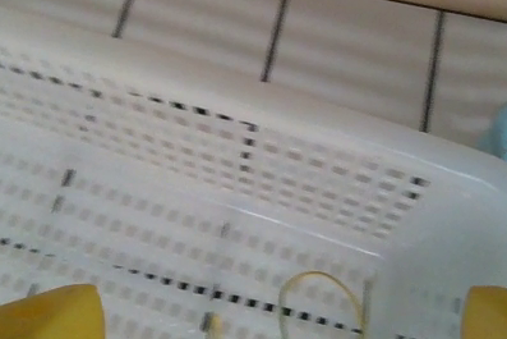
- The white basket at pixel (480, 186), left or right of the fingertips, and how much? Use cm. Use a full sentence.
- Relative to the jaws, the side-to-side position of the white basket at pixel (480, 186) is 7.5 cm to the right.
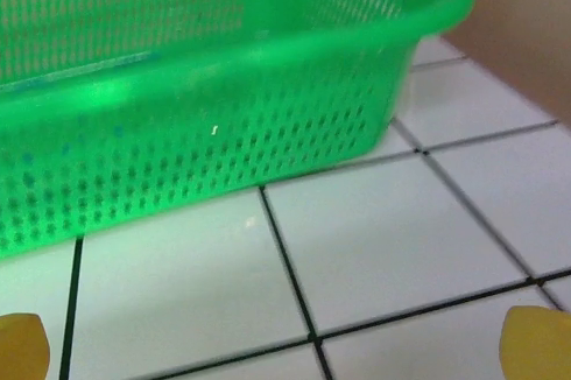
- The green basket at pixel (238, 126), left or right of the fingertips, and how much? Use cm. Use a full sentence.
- Relative to the jaws, the side-to-side position of the green basket at pixel (238, 126) is 1.2 cm to the left.
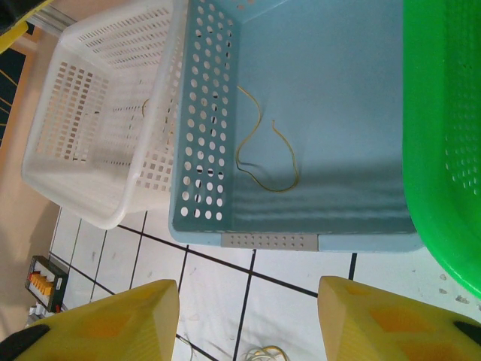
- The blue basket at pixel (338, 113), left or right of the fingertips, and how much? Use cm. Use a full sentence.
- Relative to the jaws, the side-to-side position of the blue basket at pixel (338, 113) is 8.9 cm to the right.
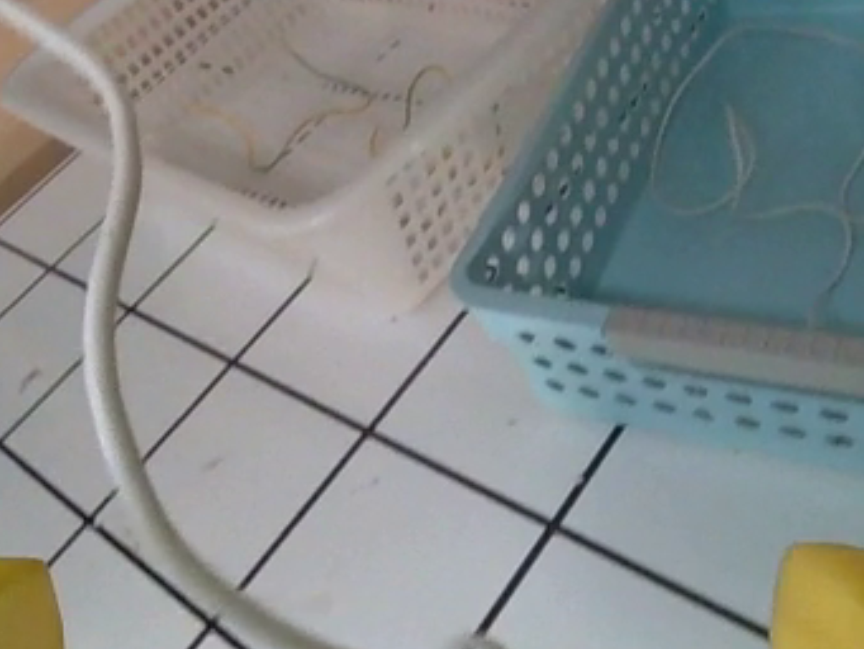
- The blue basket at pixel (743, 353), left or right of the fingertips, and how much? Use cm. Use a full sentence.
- Relative to the jaws, the side-to-side position of the blue basket at pixel (743, 353) is 9.9 cm to the right.
